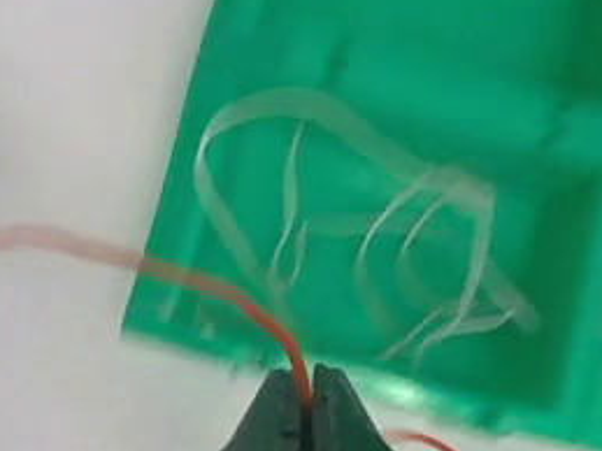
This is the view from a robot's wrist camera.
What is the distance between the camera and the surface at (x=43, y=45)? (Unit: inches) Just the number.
16.3
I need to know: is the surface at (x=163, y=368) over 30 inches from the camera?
nope
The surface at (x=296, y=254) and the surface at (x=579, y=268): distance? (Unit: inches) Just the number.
4.9
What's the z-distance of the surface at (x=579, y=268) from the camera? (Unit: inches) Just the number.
13.7
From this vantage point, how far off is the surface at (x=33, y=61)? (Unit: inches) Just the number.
16.3
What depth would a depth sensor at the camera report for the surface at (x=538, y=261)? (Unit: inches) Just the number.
15.0
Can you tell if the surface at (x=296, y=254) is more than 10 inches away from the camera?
yep
